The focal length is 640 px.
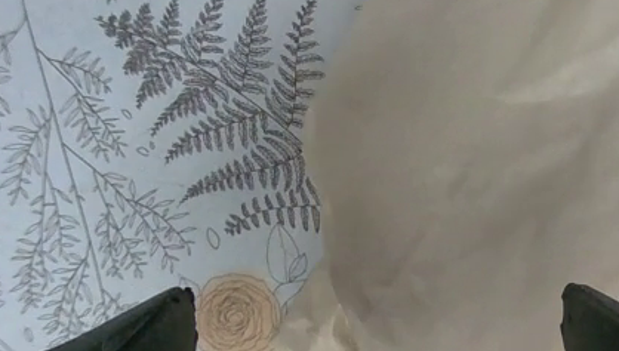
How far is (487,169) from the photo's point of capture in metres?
0.175

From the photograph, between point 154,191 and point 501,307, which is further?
point 154,191

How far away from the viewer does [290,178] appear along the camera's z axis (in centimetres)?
27.7

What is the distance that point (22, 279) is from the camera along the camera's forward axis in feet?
0.896

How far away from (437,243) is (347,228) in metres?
0.026

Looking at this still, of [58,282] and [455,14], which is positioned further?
[58,282]

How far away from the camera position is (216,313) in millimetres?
273

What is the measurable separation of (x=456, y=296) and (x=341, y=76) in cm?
7.2

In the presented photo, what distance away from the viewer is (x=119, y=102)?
0.914 feet

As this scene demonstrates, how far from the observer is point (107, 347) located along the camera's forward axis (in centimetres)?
10.7

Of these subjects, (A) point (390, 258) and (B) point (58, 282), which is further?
(B) point (58, 282)

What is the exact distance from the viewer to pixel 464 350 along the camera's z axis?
0.614ft

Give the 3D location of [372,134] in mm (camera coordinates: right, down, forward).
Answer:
(18, -11, 181)

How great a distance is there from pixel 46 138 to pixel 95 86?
1.14 inches

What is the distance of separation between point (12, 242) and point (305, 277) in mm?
120

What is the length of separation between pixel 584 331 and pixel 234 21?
0.204 m

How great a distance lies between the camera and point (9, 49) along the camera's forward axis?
279 millimetres

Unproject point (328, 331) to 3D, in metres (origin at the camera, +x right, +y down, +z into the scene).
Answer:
(0.007, 0.057, 0.233)

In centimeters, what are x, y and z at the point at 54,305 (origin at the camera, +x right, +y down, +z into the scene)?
(-10.4, 5.4, 27.2)

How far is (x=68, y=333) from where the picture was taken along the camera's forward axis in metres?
0.272
